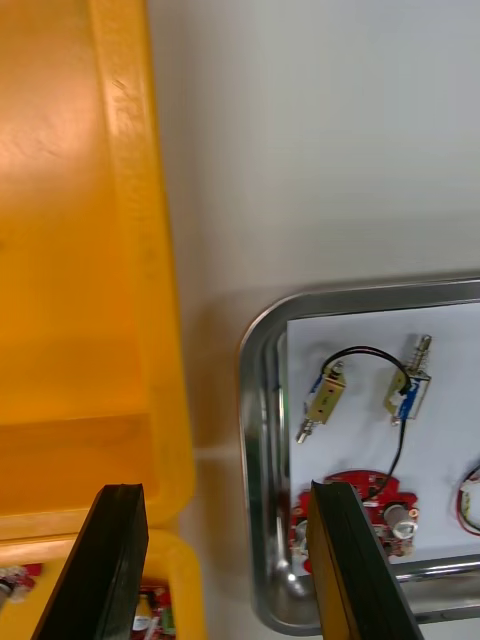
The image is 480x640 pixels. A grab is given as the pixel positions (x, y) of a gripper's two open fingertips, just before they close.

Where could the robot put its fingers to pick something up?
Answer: [[289, 391], [341, 406]]

